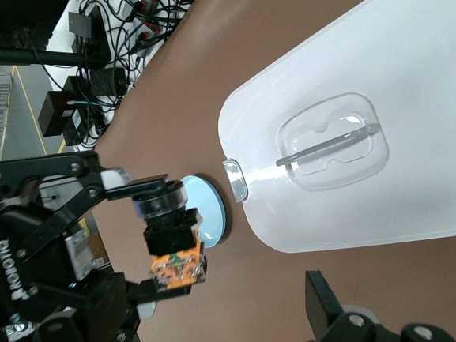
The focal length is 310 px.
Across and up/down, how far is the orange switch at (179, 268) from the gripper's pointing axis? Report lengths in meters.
left by 0.029 m, down by 0.020 m
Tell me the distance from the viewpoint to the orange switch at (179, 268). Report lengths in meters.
0.219 m
